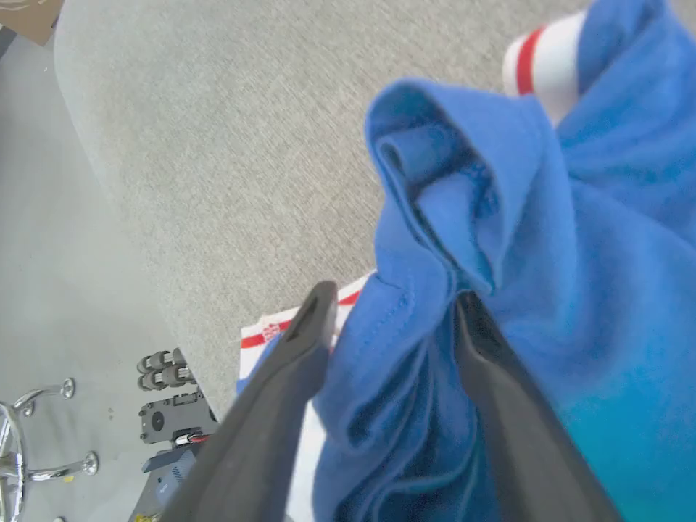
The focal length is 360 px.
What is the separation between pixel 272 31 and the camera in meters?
0.18

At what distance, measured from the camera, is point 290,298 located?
15.3 centimetres

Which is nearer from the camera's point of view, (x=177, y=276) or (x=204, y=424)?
(x=177, y=276)

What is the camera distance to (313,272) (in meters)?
0.15

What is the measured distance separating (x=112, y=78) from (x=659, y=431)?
33.7 cm

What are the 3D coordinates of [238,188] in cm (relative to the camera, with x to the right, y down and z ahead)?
(-5.2, -3.5, 17.5)

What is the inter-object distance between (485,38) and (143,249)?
20.1 cm

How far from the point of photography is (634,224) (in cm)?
8.4

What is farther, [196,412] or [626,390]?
[196,412]

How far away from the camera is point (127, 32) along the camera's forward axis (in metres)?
0.25

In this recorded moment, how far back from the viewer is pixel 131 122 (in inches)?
9.12

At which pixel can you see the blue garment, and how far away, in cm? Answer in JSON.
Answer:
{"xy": [639, 290], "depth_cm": 8.2}

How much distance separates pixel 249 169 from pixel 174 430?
0.40 m

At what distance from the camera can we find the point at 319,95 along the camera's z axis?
15.5cm

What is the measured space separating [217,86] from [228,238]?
0.08 meters

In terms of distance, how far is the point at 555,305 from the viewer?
0.09 metres

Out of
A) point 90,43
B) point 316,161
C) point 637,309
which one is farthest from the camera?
point 90,43

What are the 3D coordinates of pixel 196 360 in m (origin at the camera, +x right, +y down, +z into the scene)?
(-0.074, 0.049, 0.183)

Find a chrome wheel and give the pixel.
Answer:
(0, 451)
